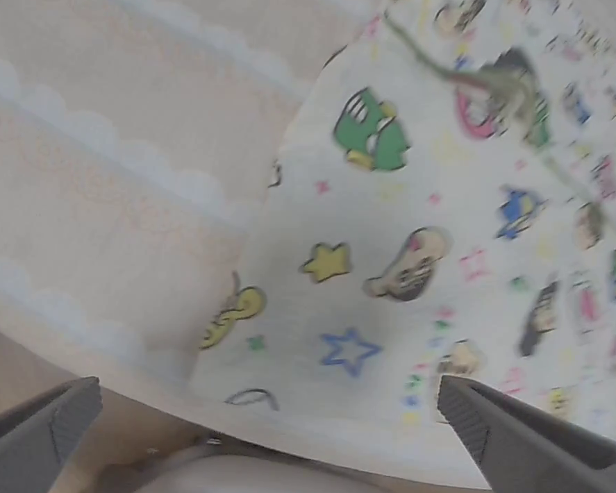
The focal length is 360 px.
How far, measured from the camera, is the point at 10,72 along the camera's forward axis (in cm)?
12.4

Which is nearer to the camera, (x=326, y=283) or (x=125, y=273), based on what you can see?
(x=125, y=273)

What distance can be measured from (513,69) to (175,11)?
0.232 m

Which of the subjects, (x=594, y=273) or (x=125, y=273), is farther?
(x=594, y=273)

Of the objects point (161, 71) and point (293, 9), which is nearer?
point (161, 71)

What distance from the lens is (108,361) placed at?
146mm

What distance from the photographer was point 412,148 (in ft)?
0.640

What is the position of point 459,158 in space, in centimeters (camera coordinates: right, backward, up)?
(9.2, -20.6, 5.1)

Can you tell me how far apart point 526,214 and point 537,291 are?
0.053 metres

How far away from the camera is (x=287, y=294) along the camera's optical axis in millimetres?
169

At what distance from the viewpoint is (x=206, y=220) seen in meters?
0.157

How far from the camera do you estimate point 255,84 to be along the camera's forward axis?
0.555 feet

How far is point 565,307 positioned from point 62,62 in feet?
1.174

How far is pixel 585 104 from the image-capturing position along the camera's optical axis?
11.04 inches

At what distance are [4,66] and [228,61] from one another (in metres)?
0.113

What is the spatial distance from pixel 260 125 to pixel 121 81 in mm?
71

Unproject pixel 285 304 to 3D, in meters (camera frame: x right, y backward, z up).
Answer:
(-0.010, -0.169, -0.027)

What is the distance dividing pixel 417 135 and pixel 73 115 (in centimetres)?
18.0

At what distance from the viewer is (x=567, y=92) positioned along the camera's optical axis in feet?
0.879

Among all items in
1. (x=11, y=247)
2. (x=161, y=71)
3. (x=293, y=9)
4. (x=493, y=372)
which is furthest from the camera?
(x=493, y=372)

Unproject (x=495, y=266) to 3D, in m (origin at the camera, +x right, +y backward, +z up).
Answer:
(0.116, -0.212, -0.014)

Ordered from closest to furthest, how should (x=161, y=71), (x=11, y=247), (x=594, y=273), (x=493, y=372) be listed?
(x=11, y=247), (x=161, y=71), (x=493, y=372), (x=594, y=273)

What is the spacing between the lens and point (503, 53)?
228mm
